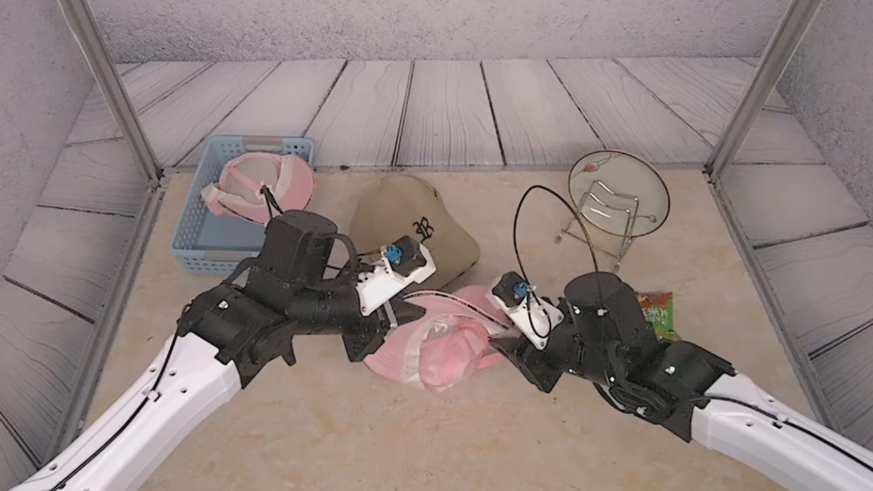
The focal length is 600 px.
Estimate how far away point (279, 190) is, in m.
1.110
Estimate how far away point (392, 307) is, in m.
0.645
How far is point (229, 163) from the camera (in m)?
1.165
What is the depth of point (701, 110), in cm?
116.8
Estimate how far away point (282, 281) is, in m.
0.559
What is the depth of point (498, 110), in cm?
116.3
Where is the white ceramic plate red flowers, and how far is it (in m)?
(618, 194), 1.013 m
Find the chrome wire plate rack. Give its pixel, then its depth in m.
(606, 221), 1.092 m
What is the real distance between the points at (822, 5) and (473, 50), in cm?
56.1
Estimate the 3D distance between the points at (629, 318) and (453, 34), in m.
0.624
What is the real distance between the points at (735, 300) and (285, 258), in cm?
84.3
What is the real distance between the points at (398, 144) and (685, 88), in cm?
55.9
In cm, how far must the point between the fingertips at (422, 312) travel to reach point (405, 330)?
3.0
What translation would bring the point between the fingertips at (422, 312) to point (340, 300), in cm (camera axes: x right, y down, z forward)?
-8.9, -2.7, -8.9
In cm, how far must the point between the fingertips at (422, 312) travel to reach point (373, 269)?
13.5
